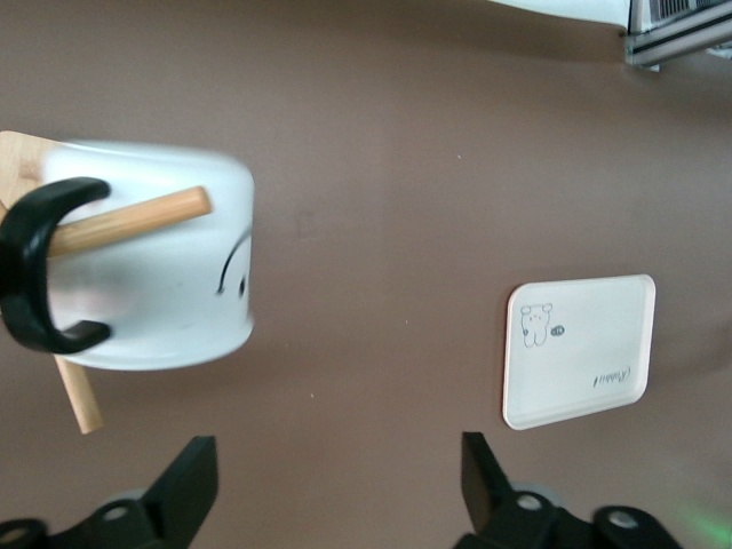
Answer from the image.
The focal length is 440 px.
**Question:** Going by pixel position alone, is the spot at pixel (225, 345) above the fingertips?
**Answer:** Yes.

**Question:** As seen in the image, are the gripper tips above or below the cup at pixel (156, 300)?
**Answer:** Below.

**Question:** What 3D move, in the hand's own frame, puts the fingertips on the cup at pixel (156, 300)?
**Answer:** 0.081 meters left; 0.051 meters up; 0.028 meters forward.

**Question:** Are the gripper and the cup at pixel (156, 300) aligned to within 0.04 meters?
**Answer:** No.

